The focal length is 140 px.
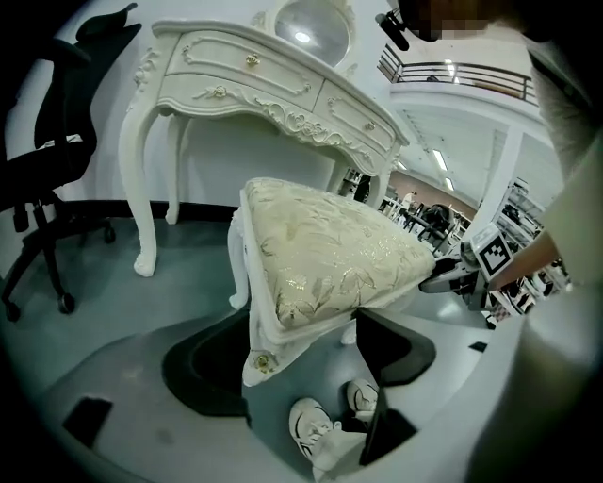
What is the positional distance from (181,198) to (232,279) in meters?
0.57

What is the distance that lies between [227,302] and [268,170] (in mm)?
701

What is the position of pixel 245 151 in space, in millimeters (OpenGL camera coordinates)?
(-306, 473, -637)

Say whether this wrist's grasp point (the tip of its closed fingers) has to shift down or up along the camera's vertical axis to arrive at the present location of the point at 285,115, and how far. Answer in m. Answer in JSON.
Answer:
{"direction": "up", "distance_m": 0.390}

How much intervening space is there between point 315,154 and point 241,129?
1.454ft

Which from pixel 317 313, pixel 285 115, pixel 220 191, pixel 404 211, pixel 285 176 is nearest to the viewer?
pixel 317 313

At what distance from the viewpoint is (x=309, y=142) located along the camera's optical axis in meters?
0.38

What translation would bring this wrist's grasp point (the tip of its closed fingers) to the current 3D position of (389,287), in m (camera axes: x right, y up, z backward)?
(0.062, 0.016, 0.006)

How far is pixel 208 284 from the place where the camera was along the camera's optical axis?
0.45 meters

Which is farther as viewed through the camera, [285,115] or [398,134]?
[398,134]

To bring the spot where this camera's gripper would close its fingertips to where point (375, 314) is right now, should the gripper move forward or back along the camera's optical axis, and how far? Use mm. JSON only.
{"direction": "back", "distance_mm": 41}

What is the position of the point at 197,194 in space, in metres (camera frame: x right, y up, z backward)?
(-0.590, 0.261, -0.657)

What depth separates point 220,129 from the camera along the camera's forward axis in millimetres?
519

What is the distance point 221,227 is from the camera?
29.72 inches

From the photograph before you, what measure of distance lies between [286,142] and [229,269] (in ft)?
2.34

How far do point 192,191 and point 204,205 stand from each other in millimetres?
105

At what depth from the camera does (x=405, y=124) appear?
2439 millimetres

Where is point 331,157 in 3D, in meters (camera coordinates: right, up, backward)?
(0.163, 0.514, -0.777)

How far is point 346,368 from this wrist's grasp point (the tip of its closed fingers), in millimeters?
470

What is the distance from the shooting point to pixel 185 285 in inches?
15.94

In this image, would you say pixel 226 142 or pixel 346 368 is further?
pixel 226 142

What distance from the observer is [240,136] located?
57.9 cm

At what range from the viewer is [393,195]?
4.90 meters

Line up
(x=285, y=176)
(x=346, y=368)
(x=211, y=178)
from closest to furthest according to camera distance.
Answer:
(x=346, y=368) → (x=211, y=178) → (x=285, y=176)

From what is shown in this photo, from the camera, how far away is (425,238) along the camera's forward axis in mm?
1293

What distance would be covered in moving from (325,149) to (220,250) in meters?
0.78

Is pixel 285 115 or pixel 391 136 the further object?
pixel 391 136
